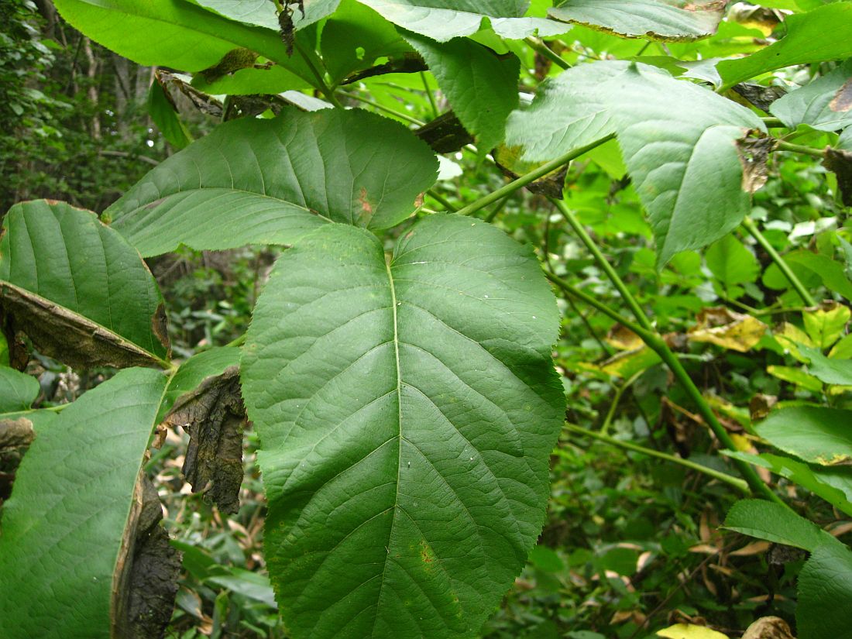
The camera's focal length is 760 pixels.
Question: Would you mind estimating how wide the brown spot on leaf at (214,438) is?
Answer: 1 inch

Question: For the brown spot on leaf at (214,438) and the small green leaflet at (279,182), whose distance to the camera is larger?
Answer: the small green leaflet

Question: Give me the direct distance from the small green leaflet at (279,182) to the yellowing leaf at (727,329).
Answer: 13 inches

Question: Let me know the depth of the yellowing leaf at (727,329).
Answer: 20 inches

